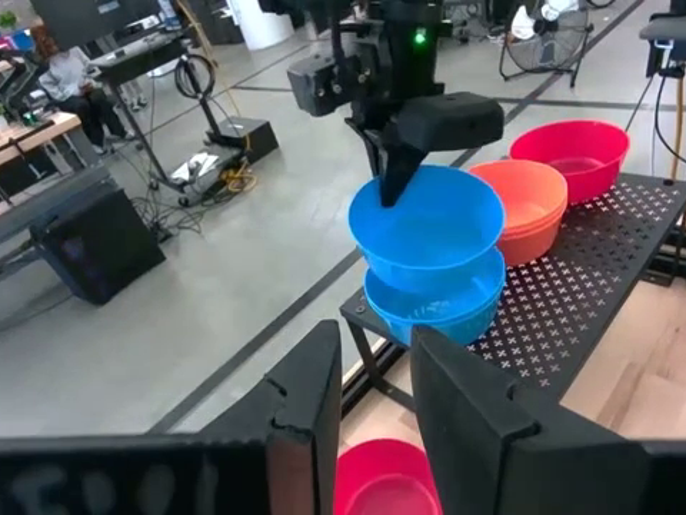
Q1. Which of these two is further from the camera: point (280, 388), point (622, 199)?
A1. point (622, 199)

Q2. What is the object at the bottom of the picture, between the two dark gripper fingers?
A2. It is a pinkish-red bowl.

Q3. If I'm looking through this camera, how far away is point (167, 215)?
A3. ~3.10 m

Q4. camera to point (279, 328) longer than camera to point (246, 489)? True or false?
A4. true

Q5. How far does the blue mini bowl at (426, 219) lie from the point of view of this shot?
A5. ~0.42 m

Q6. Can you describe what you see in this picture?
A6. A black robot arm holds a blue bowl above another blue bowl on a black perforated table that also holds orange and pinkish-red bowls, with a workspace of equipment, cables and a seated person in the background.

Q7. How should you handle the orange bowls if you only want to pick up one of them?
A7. Grip just the rim of the top bowl and lift it straight up slowly, so the one nested beneath stays behind.

